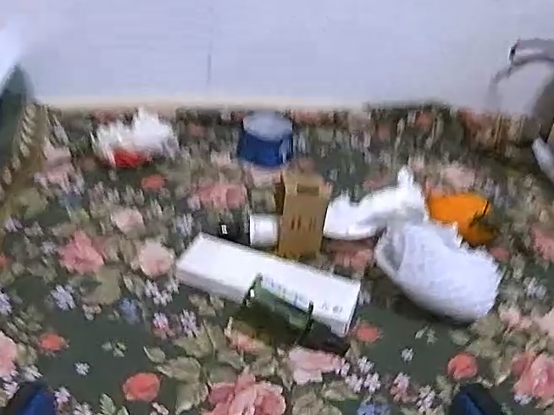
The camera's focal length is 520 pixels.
- Scanning the image from right to left, is the blue cup passed before the crumpled wrapper?
- Yes
- Which direction, left or right in the image, do you nudge the blue cup to move it farther from the crumpled wrapper?
- Right
